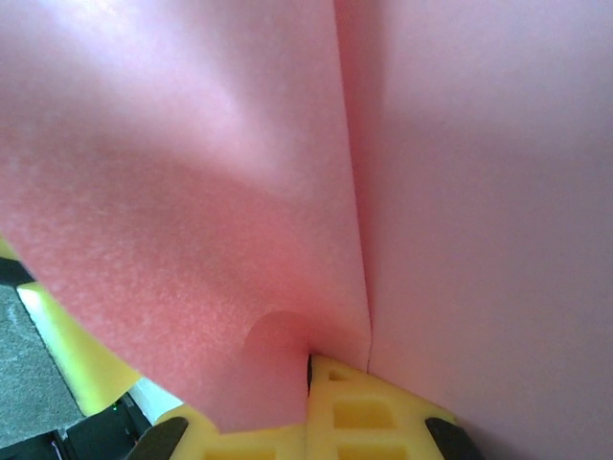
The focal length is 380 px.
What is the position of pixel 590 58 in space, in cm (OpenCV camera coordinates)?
(2.8, -1.7, 3.7)

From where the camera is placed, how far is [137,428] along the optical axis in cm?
41.9

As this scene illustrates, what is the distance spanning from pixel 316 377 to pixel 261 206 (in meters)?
0.040

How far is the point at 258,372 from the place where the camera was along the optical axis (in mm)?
66

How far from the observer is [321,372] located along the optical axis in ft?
0.263

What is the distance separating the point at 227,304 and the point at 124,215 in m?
0.022

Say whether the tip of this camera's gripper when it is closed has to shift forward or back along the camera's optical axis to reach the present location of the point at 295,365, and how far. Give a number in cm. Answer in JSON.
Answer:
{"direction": "back", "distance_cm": 1.8}

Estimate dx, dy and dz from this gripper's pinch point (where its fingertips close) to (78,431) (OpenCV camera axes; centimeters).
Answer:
(-25.2, 18.2, 31.6)

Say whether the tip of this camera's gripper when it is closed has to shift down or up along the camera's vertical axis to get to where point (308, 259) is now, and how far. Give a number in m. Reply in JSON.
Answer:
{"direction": "up", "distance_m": 0.031}

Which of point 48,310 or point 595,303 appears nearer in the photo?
point 595,303

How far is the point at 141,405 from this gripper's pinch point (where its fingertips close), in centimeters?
37.7

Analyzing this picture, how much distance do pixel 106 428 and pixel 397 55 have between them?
49.8 cm

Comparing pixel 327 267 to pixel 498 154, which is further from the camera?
pixel 327 267

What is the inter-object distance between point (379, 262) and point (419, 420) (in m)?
0.027

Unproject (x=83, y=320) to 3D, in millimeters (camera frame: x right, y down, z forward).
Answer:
(-27, 11, 46)

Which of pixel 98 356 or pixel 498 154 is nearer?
pixel 498 154

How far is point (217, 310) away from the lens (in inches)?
2.38

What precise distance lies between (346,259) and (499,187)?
2.9cm

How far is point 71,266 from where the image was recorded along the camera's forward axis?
0.148 feet

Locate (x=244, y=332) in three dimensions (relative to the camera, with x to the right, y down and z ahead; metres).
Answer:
(-0.011, 0.017, 0.065)

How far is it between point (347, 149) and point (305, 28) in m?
0.019

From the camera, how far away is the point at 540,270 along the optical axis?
0.047 meters

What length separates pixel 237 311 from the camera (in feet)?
0.209

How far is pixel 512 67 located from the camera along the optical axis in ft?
0.137

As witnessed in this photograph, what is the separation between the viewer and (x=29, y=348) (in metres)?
0.068
